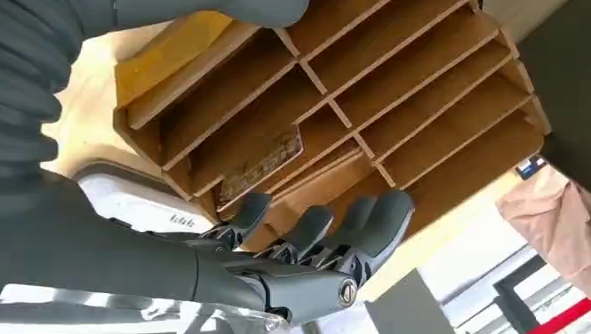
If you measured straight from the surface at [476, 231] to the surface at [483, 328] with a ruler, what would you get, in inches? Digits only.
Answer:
55.6
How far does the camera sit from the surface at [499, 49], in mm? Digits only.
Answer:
214
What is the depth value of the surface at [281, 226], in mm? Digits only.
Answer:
304
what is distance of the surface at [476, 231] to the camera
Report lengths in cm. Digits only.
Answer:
243.5
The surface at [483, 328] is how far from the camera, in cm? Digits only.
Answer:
329.5
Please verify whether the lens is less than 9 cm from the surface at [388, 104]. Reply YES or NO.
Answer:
NO
